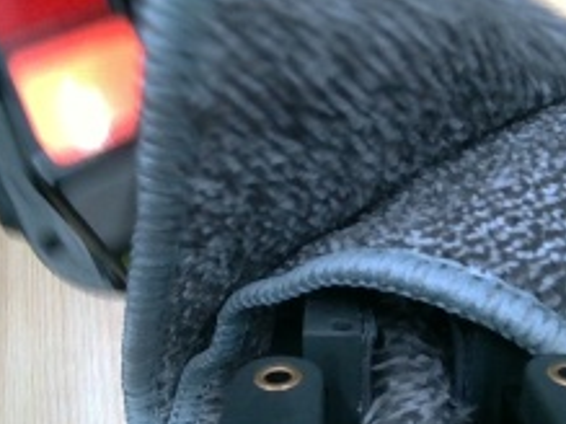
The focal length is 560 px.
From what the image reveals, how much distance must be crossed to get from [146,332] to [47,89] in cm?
4.4

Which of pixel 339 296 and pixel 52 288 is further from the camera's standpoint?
pixel 52 288

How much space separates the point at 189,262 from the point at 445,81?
4.8 centimetres

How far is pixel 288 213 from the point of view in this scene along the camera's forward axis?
0.086 m

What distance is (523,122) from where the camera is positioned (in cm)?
9.6

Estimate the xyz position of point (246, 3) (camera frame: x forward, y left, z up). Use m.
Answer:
(0.073, 0.004, 0.026)

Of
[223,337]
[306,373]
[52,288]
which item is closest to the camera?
[306,373]

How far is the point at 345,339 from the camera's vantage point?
0.246 feet

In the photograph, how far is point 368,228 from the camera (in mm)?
85

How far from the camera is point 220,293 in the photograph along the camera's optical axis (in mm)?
89

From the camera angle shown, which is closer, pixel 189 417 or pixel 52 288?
pixel 189 417

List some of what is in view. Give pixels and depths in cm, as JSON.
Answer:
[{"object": "grey fluffy microfibre cloth", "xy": [419, 195], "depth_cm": 8.9}]

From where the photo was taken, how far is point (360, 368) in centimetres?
7.5

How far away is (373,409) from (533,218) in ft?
0.118

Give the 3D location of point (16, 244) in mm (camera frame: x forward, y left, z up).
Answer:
(239, 106, -13)

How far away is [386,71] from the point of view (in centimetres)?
8.2

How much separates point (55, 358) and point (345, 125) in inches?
6.23

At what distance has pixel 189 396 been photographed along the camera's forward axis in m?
0.094
